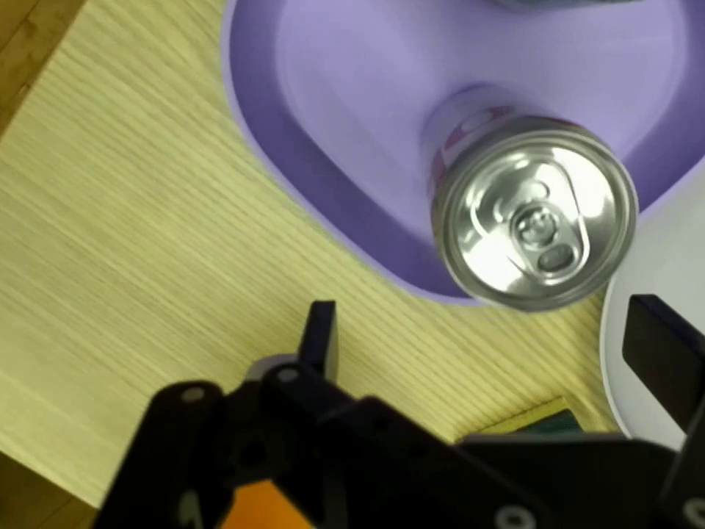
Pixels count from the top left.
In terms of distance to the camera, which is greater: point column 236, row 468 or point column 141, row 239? point column 141, row 239
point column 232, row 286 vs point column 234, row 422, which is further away point column 232, row 286
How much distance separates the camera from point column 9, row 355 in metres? 0.311 metres
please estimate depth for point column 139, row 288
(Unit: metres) 0.287 metres
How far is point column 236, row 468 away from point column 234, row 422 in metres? 0.011 metres
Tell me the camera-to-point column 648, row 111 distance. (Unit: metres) 0.229 metres
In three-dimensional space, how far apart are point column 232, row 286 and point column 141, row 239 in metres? 0.050 metres
